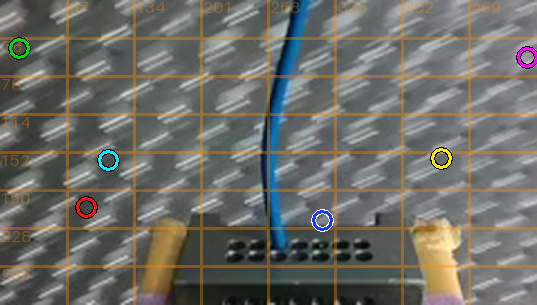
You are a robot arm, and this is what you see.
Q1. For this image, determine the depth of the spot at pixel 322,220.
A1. 9.9 in

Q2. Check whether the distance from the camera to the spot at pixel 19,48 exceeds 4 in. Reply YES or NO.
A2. YES

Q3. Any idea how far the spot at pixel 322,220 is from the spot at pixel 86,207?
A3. 3.4 in

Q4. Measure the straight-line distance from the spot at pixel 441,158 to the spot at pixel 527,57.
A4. 1.8 in

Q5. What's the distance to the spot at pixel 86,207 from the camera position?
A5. 9.7 in

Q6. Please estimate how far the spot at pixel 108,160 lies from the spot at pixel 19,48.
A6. 1.9 in

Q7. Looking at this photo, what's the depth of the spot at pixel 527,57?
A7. 8.6 in

